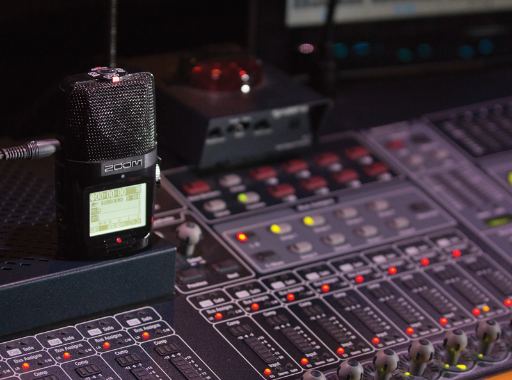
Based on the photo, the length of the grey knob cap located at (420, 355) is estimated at 2.4 cm.
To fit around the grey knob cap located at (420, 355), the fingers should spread 1.5 cm.
